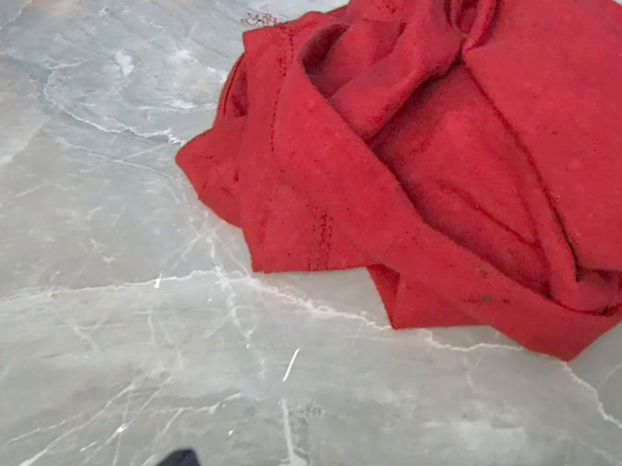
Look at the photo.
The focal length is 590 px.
- farther item, point (486,344) vs point (171,307): Point (171,307).
- depth reading for point (514,208): 21 centimetres.
- point (192,190) distance from lens: 31 centimetres.
- farther object (point (373,151) | point (234,145)): Point (234,145).
- depth at point (341,287): 26 centimetres.
